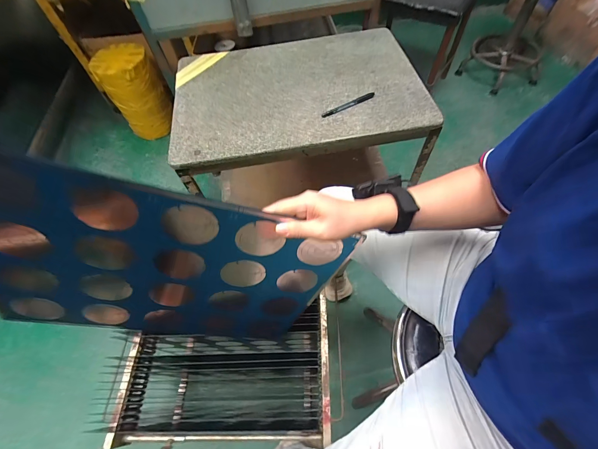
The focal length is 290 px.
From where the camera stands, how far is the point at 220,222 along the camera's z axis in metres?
0.341

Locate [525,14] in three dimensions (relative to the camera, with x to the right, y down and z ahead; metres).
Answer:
(0.990, -0.916, 1.257)

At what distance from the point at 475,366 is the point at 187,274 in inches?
15.69

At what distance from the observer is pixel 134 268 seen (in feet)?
1.247

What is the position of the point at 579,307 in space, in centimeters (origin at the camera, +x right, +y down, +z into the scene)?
(20.9, 6.2, 21.5)

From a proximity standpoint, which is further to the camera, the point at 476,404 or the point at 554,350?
the point at 476,404

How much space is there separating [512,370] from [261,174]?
79.1cm

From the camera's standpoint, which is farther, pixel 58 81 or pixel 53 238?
pixel 58 81

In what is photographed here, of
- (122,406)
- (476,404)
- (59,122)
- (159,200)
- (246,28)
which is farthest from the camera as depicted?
(59,122)

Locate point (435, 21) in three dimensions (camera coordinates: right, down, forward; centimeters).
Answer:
(53.0, -78.9, 111.9)

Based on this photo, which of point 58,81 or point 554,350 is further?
point 58,81

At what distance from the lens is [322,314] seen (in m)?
0.717

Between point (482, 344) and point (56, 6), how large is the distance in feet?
5.506

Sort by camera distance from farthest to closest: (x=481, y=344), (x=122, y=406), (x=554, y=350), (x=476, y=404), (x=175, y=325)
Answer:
(x=122, y=406) → (x=175, y=325) → (x=476, y=404) → (x=481, y=344) → (x=554, y=350)

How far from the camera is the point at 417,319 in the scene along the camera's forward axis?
1.831 ft

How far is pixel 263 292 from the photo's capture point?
0.467 metres

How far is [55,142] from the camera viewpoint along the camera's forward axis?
1.258 m

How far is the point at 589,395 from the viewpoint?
207mm

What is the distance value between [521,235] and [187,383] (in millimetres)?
757

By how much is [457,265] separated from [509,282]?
20.4 cm

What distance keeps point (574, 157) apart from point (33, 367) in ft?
4.305

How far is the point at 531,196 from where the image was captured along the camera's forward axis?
267mm

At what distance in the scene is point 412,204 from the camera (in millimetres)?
355
